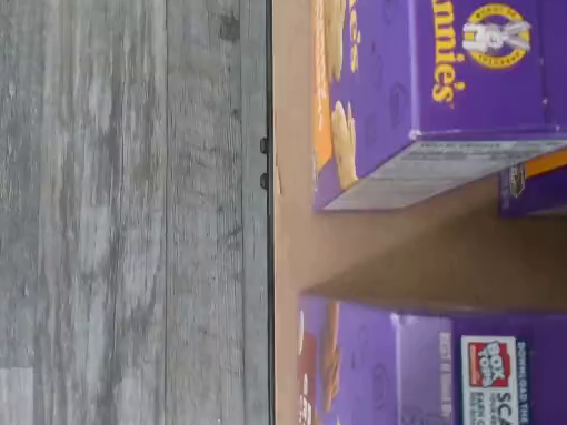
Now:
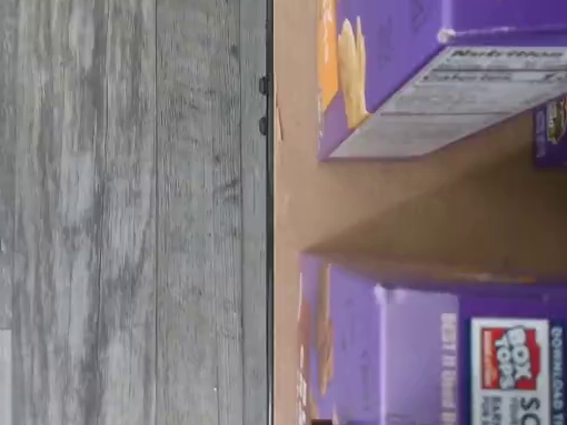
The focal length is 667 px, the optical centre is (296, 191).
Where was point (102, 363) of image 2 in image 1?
[116, 397]
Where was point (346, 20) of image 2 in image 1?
[338, 101]
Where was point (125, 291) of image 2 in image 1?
[137, 330]
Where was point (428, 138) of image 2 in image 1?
[407, 195]
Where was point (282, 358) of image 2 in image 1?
[283, 389]
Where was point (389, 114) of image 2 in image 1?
[375, 179]
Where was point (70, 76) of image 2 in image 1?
[90, 136]
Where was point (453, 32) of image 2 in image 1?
[419, 133]
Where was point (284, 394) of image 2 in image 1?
[284, 421]
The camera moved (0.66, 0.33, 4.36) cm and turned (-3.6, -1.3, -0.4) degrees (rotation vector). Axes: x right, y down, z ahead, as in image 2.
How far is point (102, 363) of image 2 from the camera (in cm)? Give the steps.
Match in image 1: (116, 397)
Lens distortion: small
Without the rotation = (116, 397) rotated by (3.6, 1.3, 0.4) degrees = (134, 350)
Shift in x = 134 - 102 = 32 px
Pixels from centre = 134 - 296 = -162 px
Depth = (focal length · move right - pixels from centre · move ahead) / shift = (667 · 0.66 - (-162) · 4.36) / 32 = (440.22 - (-706.32)) / 32 = 1146.54 / 32 = 35.8 cm
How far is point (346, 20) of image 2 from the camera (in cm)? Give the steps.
Match in image 1: (338, 101)
Lens distortion: small
Without the rotation = (338, 101) rotated by (3.6, 1.3, 0.4) degrees = (355, 58)
Shift in y = 58 - 20 = 38 px
Pixels from centre = 58 - 191 = -133 px
Depth = (focal length · move down - pixels from centre · move ahead) / shift = (667 · 0.33 - (-133) · 4.36) / 38 = (220.11 - (-579.88)) / 38 = 799.99 / 38 = 21.1 cm
